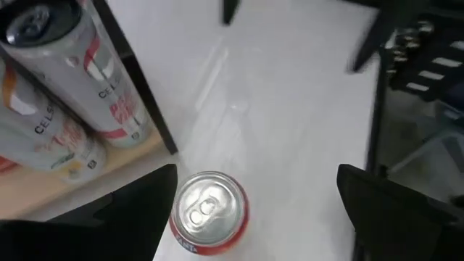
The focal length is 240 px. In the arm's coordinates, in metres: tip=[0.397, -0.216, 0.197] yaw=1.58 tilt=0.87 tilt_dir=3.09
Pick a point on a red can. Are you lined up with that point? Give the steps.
Red can: pixel (209, 222)
Spot straight below the gripper: (241, 208)
Gap right in the image: about -0.023 m
Gap up in the image: about -0.011 m
Image right, in the arm's axes = (cos(yaw), sin(yaw)) = (cos(1.58), sin(1.58)) = (-0.009, 1.000)
Image up, in the arm's axes = (-sin(yaw), cos(yaw)) = (-1.000, -0.009)
Move = gap right * image right + gap up * image up = -0.023 * (-0.009, 1.000) + (-0.011) * (-1.000, -0.009) = (0.011, -0.023) m
Target = tip + move = (0.397, -0.216) + (0.011, -0.023) = (0.408, -0.239) m
Length of the move = sqrt(0.011^2 + (-0.023)^2) = 0.025 m
Lined up (within 0.02 m)? 0.025 >= 0.02, so no
